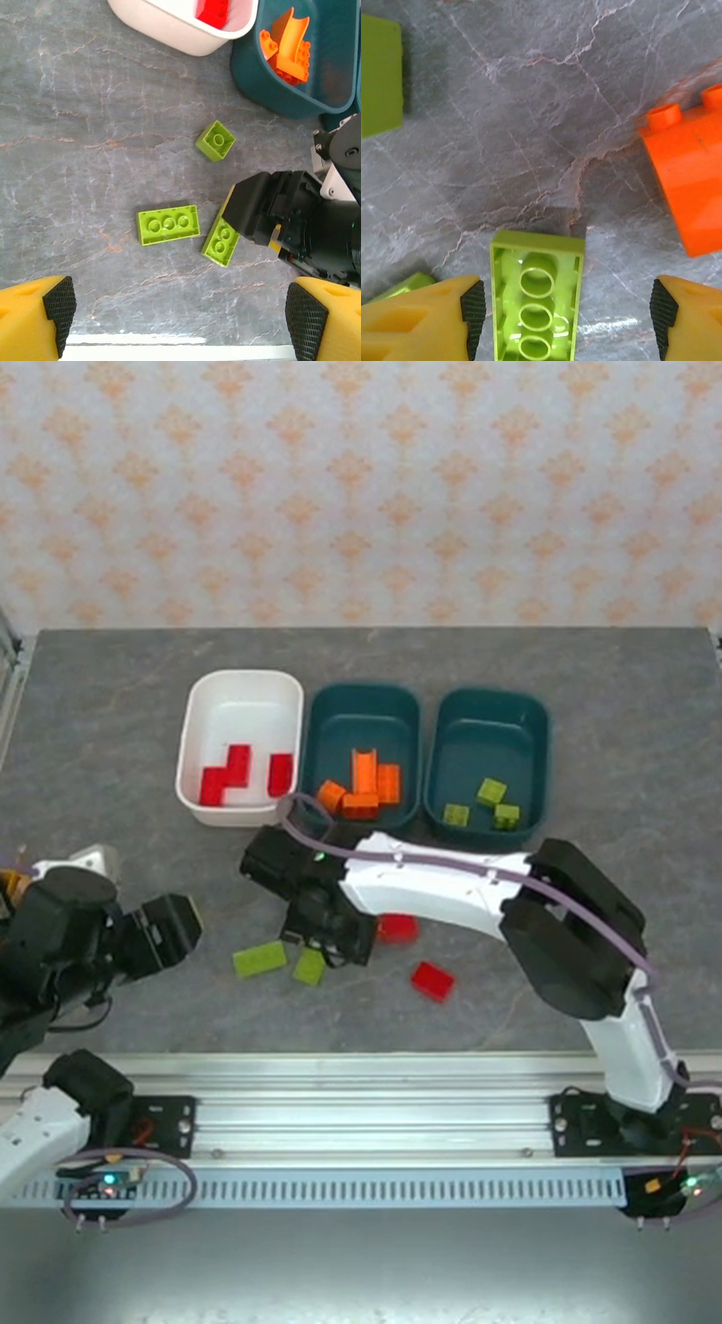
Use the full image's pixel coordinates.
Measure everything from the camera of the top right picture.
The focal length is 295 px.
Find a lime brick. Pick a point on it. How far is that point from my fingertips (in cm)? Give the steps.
Where the fingertips would meet: pixel (567, 288), depth ~ 9.3 cm
Lime brick: pixel (537, 297), depth ~ 10.6 cm
Ahead = object depth - fingertip depth = 10.6 - 9.3 = 1.3 cm
Right of the fingertips ~ -1.1 cm
Down from the fingertips ~ 0.8 cm
Total distance = sqrt(ahead**2 + right**2 + down**2) = sqrt(1.3**2 + (-1.1)**2 + 0.8**2) = 1.9 cm
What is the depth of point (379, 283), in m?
0.128
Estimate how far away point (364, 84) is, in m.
0.076
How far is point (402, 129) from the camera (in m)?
0.102
